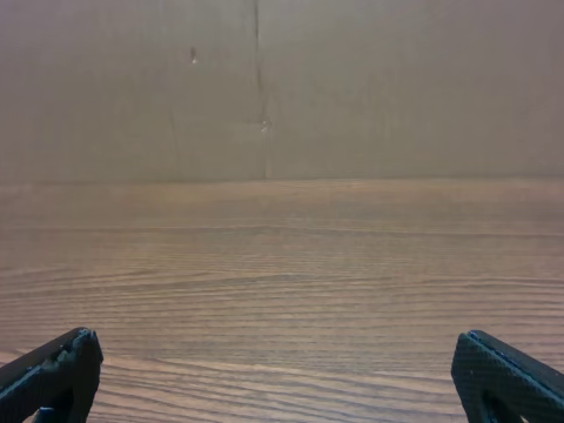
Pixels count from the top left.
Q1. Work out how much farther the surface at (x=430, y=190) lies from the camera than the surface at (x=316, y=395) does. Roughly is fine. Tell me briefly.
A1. Close to 11 inches.

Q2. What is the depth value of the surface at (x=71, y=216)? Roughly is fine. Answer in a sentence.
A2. Its depth is about 23 inches.

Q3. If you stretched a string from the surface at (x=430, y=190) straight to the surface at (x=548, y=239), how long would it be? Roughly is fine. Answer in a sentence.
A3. I get 7 inches.

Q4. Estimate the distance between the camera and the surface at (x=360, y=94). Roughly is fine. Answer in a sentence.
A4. It's 23 inches away.

